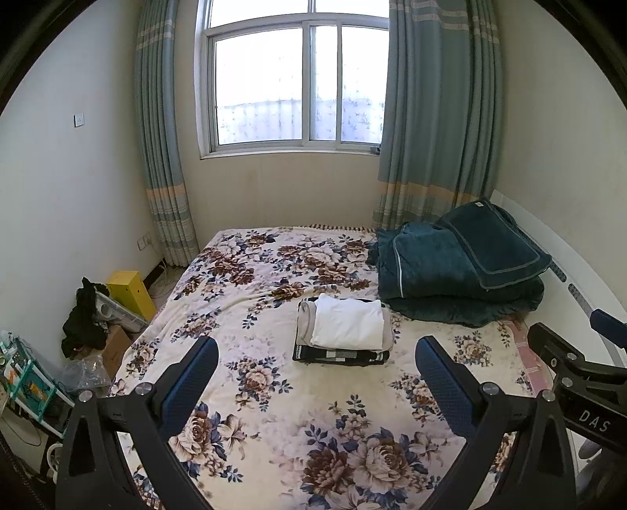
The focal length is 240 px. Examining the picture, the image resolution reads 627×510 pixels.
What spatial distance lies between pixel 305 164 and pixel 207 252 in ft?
2.880

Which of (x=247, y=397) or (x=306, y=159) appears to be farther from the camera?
(x=306, y=159)

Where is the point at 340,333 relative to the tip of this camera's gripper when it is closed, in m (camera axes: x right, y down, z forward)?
(0.075, 0.169, 0.556)

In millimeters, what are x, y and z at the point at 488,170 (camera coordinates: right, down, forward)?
(1247, -677, 1294)

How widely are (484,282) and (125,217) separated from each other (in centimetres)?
231.3

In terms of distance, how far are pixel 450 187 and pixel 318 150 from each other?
96.6cm

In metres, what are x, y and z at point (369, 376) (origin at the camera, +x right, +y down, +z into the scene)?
(0.183, 0.377, 0.730)

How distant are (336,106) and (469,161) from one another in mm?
990

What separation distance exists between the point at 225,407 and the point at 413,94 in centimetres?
180.8

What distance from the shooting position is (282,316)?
955 mm

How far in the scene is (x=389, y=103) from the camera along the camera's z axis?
1.167 m

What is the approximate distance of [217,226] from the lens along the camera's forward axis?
1.898 meters

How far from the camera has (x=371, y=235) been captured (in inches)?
58.28

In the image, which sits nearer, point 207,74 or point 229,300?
point 229,300

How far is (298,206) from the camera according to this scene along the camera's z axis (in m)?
1.738

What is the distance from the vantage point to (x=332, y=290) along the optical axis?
1.074m

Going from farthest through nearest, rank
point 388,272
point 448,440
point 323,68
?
1. point 323,68
2. point 388,272
3. point 448,440

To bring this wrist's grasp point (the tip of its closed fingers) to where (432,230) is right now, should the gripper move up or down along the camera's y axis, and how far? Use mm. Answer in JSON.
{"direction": "up", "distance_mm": 205}

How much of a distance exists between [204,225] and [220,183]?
43.4 cm

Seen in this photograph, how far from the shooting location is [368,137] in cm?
153.1

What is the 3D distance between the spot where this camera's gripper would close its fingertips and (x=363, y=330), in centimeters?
60.4

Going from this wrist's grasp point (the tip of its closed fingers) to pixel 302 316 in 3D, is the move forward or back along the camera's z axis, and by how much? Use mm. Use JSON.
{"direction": "forward", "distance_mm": 628}

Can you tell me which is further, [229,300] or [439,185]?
[439,185]

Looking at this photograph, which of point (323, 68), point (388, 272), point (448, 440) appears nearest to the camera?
point (448, 440)

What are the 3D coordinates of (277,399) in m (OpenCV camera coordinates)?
(-0.119, 0.421, 0.658)

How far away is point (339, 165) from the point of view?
153.7cm

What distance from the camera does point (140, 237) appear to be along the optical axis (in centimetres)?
163.9
